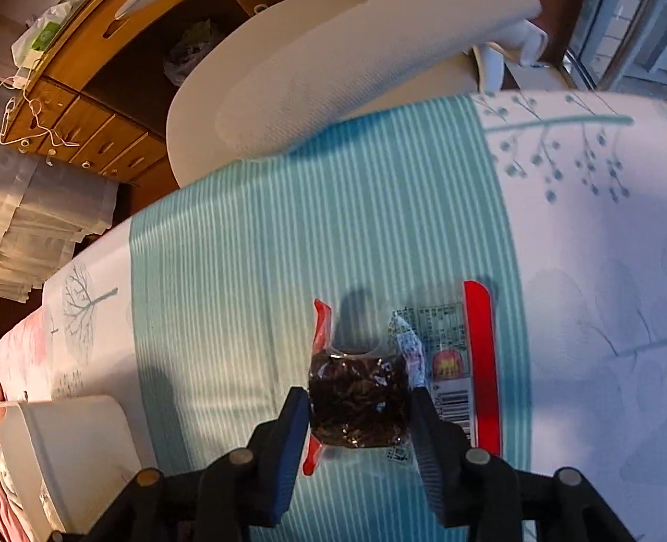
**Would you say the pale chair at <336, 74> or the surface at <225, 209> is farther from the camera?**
the surface at <225, 209>

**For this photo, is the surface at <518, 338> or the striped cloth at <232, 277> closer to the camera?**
the surface at <518, 338>

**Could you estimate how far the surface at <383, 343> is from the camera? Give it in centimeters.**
12.7 centimeters

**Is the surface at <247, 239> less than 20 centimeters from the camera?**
yep

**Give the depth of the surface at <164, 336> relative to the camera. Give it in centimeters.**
17.0 centimeters

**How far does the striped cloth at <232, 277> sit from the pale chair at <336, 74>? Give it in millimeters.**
111 millimeters

